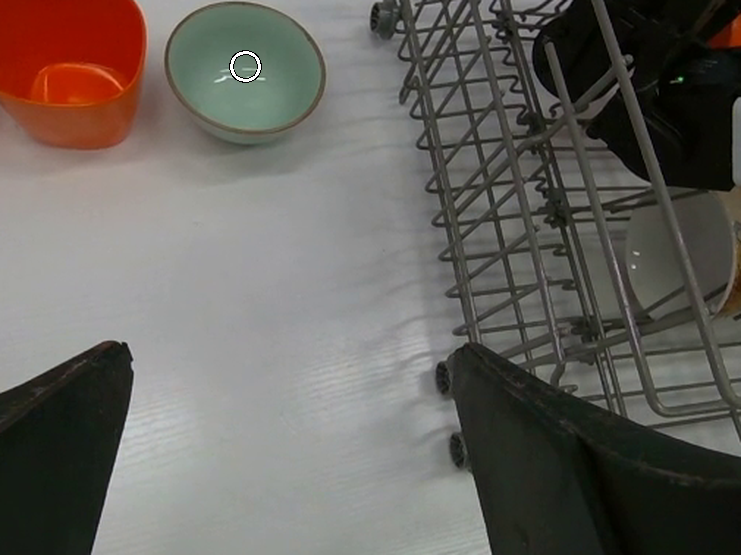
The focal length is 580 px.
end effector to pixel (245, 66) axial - 34.9 cm
